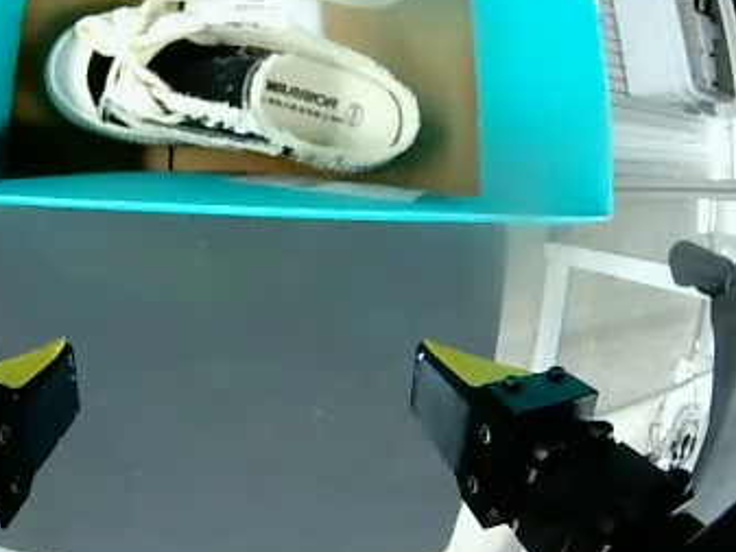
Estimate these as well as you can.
Question: Please tell me whether the point at [507, 402] or the point at [3, 62] is farther from the camera.
Answer: The point at [3, 62]

Question: What's the z-distance of the point at [560, 289] from the camera? A rough figure will do.
Answer: 104 cm

Question: How far is the point at [455, 452] away from the point at [560, 289]? A rough figure will do.
Answer: 103 cm

Question: What is the depth value of the point at [405, 439]? A rough figure will do.
Answer: 41 cm

Question: How far from the camera would you say the point at [455, 452] is? A rough figure will do.
Answer: 11 cm

Question: The point at [147, 16] nearer to the lens than the point at [293, 468]?
Answer: Yes

